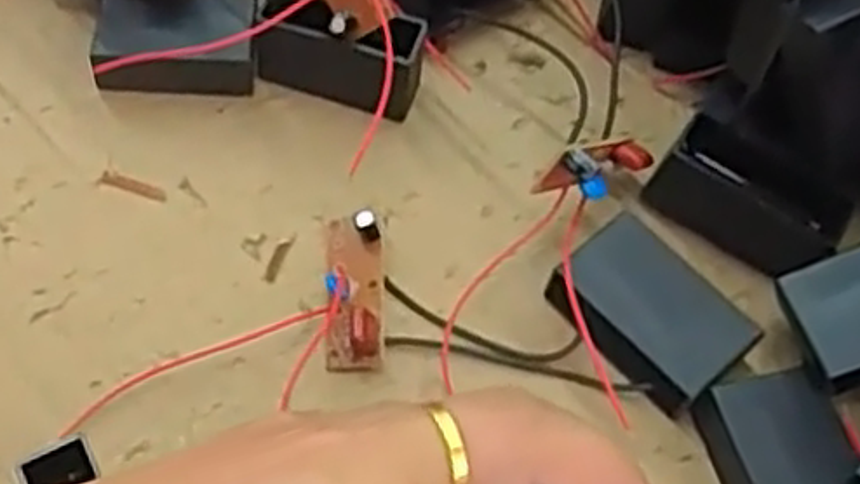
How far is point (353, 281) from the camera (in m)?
0.293
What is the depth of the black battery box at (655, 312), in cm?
29.3
